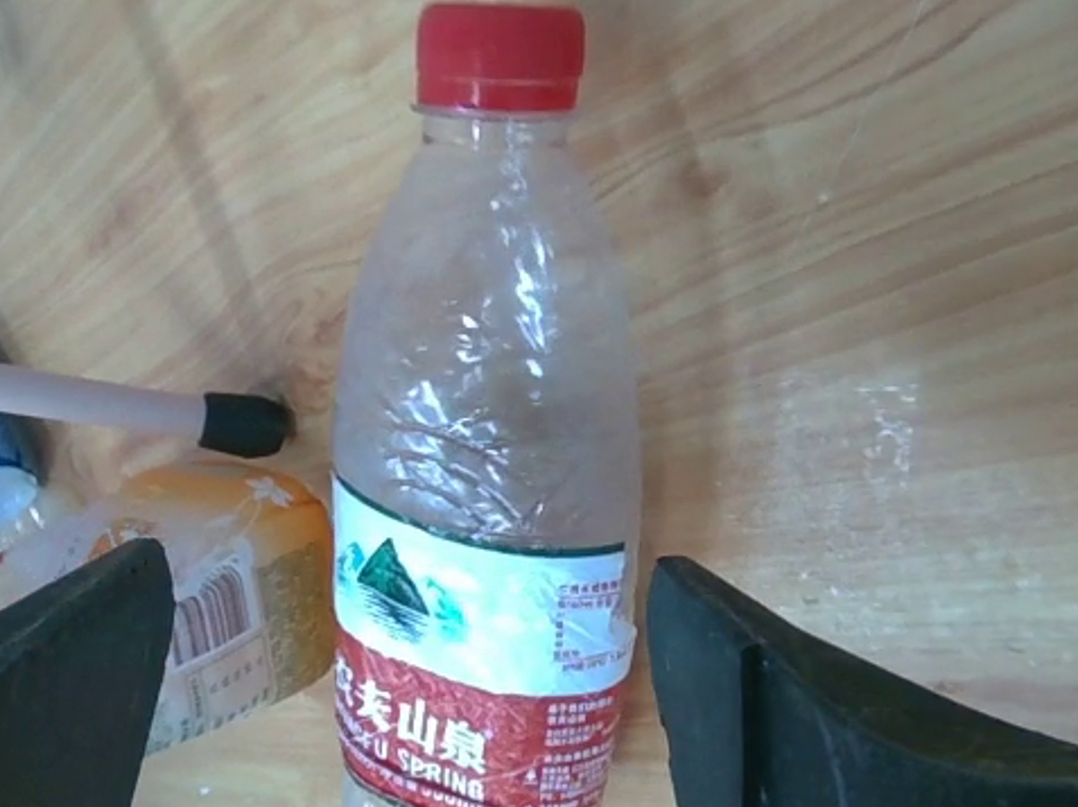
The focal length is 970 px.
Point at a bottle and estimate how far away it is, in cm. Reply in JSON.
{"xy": [484, 394], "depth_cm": 19.0}
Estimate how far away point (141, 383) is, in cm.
36.7
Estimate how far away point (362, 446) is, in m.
0.211
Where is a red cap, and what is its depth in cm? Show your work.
Position in the image: (498, 50)
Opposite edges: (418, 53), (583, 62)
Apparent span = sqrt((583 - 418)^2 + (62 - 53)^2) = 165 px
Physical span ≈ 3.0 cm
Distance = focal length * physical span / apparent span = 970 * 3.0 / 165 = 17.6 cm
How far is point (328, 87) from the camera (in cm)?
25.7
